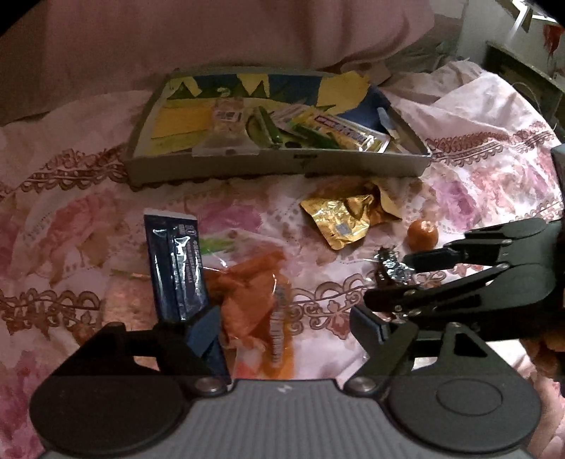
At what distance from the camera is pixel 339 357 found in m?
0.172

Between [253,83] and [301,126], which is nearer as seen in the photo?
[301,126]

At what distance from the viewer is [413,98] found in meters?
0.461

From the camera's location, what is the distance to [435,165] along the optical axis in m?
0.330

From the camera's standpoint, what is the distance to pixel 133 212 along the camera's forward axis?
0.752ft

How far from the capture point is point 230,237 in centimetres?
21.5

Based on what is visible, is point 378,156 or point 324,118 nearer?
point 378,156

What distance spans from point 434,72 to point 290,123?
565 millimetres

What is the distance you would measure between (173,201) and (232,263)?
100 millimetres

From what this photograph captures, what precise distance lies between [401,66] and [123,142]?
696mm

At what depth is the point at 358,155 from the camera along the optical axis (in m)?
0.263

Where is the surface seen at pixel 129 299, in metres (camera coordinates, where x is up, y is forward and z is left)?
(-0.042, 0.173, 0.120)

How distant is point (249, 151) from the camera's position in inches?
9.14

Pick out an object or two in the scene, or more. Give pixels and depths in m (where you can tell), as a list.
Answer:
- shallow cardboard tray (219,166): 0.245 m
- orange snack bag (251,300): 0.169 m
- gold foil pouch (343,219): 0.250 m
- dark blue packet (177,268)
- pink pillow (212,42): 0.398 m

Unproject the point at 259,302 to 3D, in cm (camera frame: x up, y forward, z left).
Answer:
(-3.7, 16.9, 1.8)

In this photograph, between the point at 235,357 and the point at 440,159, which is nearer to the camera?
the point at 235,357

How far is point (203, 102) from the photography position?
34.7cm

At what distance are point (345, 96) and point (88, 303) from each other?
0.469 metres
